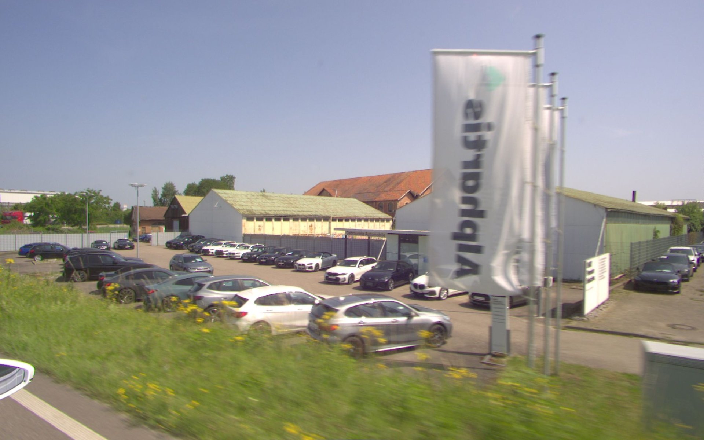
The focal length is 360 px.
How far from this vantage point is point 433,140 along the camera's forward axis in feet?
18.0

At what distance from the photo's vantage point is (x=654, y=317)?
540 inches

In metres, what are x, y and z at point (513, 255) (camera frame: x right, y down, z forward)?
(2.47, 0.42, 5.53)

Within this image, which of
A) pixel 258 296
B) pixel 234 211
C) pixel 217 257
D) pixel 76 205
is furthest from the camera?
pixel 76 205

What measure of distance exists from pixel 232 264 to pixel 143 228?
180ft

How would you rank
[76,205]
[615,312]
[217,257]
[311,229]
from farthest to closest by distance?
[76,205] > [311,229] > [217,257] > [615,312]

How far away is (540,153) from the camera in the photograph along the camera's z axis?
6.57m

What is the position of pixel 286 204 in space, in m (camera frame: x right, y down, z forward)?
(-10.26, -3.40, 56.04)

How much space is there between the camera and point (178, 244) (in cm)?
4887

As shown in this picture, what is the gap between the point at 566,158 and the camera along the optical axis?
328 inches

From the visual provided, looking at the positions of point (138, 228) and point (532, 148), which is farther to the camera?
point (138, 228)

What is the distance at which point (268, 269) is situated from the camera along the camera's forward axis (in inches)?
1160

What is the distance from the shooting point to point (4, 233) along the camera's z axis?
54.0m

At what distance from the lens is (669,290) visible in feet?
57.3

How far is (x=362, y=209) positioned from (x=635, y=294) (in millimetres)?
49778

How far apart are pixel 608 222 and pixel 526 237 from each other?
66.8 feet

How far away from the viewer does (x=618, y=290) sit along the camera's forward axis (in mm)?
18438

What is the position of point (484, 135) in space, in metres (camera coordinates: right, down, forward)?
(1.97, -1.30, 5.35)

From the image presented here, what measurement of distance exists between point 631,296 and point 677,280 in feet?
7.91

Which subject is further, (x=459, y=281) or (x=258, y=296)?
(x=258, y=296)

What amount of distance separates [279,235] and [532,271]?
38251 millimetres

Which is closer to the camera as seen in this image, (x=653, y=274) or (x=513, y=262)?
(x=513, y=262)

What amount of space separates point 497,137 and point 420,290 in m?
12.9
